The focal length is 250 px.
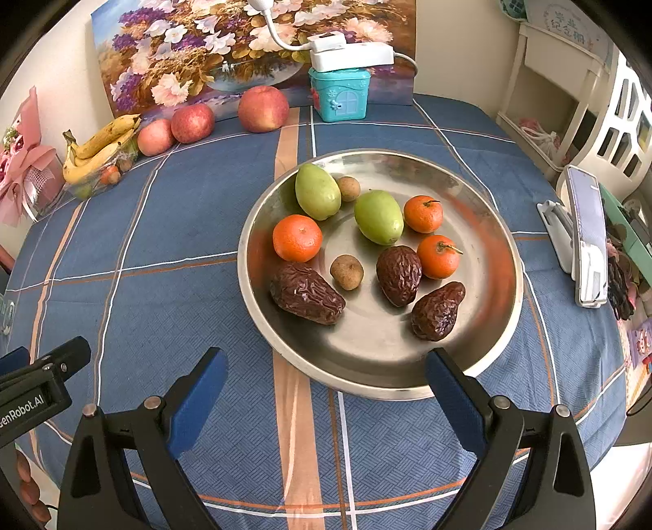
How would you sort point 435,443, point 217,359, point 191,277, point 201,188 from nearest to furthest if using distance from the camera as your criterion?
point 217,359 < point 435,443 < point 191,277 < point 201,188

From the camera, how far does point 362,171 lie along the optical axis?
9.41 inches

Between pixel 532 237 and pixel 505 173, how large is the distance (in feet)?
0.384

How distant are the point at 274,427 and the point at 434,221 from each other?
20.4cm

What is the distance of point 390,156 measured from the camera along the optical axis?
0.753 feet

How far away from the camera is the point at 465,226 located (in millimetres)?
211

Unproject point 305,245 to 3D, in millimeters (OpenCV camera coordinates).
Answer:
(-15, -26, 187)

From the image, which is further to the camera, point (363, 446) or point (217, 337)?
point (217, 337)

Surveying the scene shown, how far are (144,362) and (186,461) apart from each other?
93 millimetres

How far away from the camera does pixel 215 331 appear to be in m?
0.182

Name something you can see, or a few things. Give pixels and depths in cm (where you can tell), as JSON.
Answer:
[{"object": "teal house-shaped box", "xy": [340, 93], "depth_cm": 28.0}, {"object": "stand", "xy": [558, 235]}, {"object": "steel plate", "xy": [485, 228], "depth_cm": 19.6}]

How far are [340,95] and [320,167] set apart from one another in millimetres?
162

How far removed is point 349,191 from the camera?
8.84 inches

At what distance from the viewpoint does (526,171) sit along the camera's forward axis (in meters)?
0.273

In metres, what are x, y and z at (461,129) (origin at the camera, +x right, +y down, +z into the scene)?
(0.230, -0.253, 0.319)

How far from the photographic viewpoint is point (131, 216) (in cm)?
25.4

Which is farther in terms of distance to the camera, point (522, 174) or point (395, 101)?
point (395, 101)

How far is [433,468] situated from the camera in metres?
0.124
